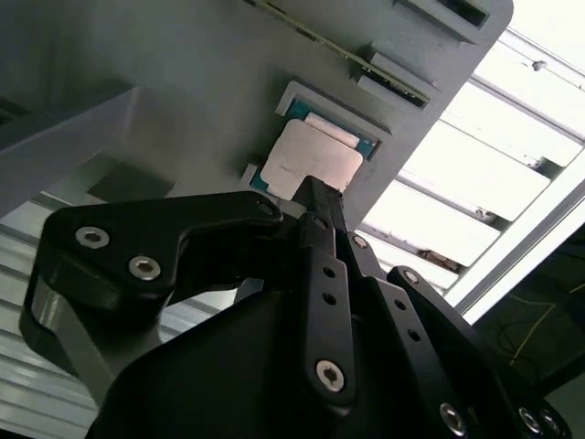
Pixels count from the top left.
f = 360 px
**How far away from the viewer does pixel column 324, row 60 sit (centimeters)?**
17.3 centimetres.

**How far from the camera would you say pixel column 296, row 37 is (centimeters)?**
16.9 centimetres.

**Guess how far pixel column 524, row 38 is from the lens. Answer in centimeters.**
16.8 centimetres.

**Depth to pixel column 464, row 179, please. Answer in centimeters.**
20.6 centimetres.

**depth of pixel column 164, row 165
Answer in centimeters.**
20.8 centimetres.

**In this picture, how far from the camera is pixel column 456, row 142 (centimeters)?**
19.5 centimetres.

